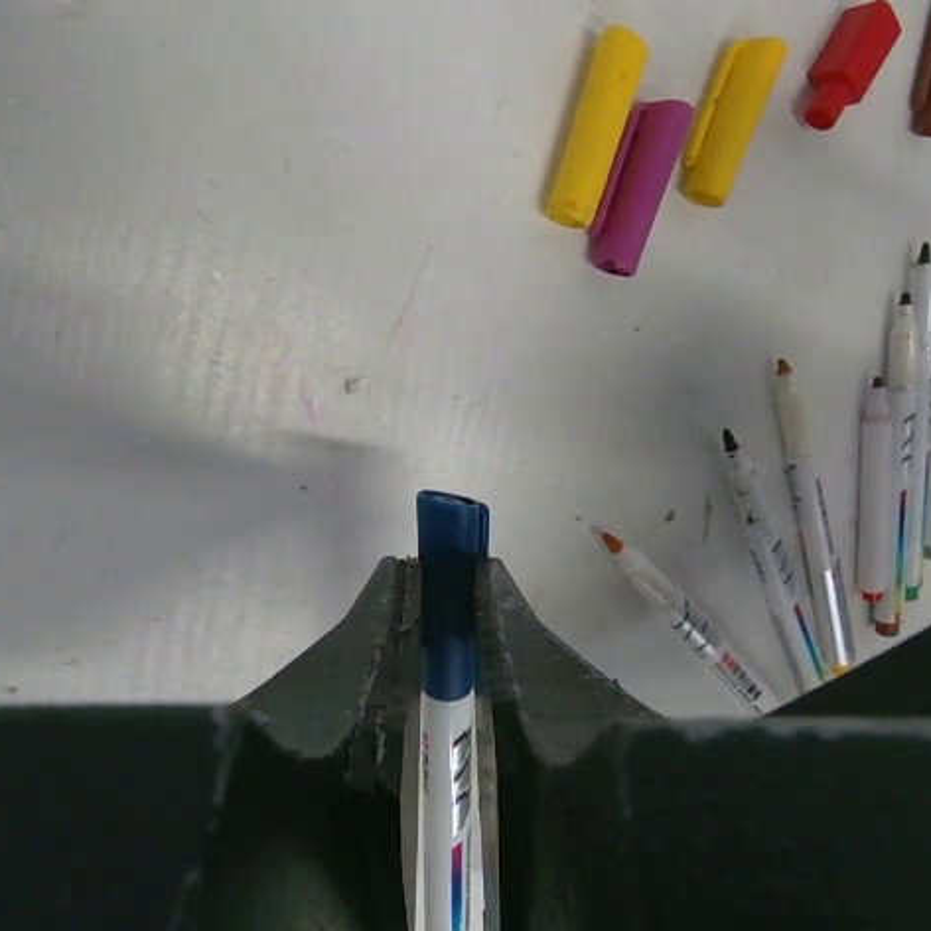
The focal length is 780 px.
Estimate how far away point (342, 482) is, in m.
0.171
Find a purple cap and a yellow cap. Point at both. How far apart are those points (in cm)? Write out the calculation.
Purple cap: at (649, 158), depth: about 18.0 cm
Yellow cap: at (750, 68), depth: about 19.0 cm
Difference across the image: about 3.9 cm
Depth difference = 19.0 - 18.0 = 1.0 cm
Distance = sqrt(difference across the image^2 + depth difference^2) = sqrt(3.9^2 + 1.0^2) = 4.0 cm
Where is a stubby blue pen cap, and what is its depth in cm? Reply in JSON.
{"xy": [452, 521], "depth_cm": 14.0}
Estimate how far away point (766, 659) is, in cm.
27.1
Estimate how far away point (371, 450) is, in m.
0.172
